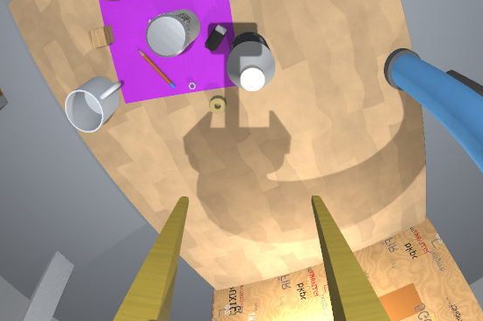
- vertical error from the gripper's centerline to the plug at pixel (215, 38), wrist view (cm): up 2.1
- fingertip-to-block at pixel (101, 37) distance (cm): 44.9
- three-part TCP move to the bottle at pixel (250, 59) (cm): right 0.2, then up 2.1, then forward 22.8
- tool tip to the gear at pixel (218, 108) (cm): 39.6
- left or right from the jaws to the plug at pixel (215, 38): left
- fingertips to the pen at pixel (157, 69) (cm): 42.0
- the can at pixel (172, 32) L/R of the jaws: left
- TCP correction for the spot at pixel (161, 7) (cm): left 16.2, then up 8.2
